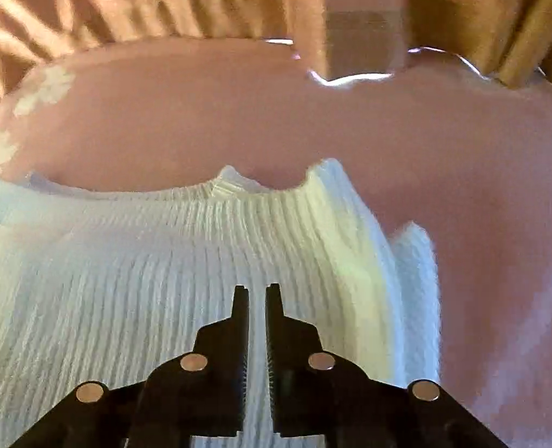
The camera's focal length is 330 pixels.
Operator: How much farther from the camera is point (8, 92) than point (143, 112) in metres? Just the number.
Robot: 0.068
Operator: camera to point (447, 136) distance pls
Answer in metres. Just the number.
Robot: 0.237
Operator: How far away from the viewer does point (280, 22) sit in metres? Just the number.
Robot: 0.327
Operator: How far does the camera sit from point (242, 167) in metres? Just the number.
Robot: 0.234
